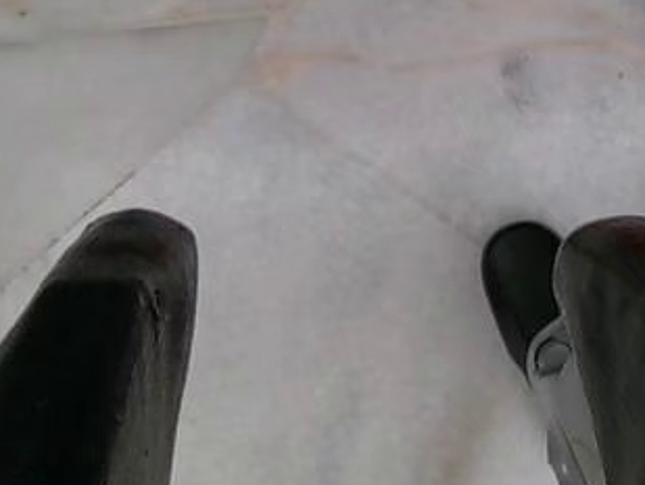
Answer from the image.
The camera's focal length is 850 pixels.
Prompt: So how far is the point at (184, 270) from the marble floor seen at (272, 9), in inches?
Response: I'd say 23.1 inches.

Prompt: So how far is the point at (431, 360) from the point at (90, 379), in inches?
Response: I'd say 23.7 inches.

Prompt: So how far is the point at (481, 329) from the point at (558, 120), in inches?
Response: I'd say 6.6 inches.

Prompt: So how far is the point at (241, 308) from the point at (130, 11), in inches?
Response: I'd say 9.9 inches.

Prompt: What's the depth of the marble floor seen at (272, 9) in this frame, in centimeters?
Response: 65.1 centimeters or so.

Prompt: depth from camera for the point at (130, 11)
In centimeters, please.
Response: It's 66.8 centimeters away.

